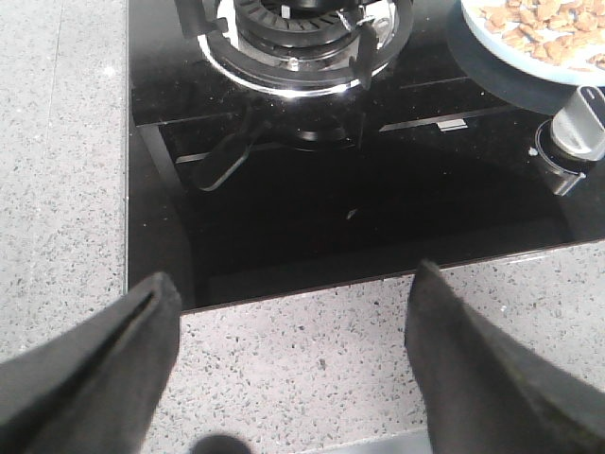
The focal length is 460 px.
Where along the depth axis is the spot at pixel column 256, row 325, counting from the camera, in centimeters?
27.5 cm
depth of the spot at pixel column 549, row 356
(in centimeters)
26.7 cm
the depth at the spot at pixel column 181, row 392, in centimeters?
25.7 cm
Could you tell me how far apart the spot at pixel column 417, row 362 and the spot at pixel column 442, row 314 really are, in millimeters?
18 mm
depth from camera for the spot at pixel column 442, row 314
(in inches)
4.0 in
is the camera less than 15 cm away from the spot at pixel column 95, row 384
yep
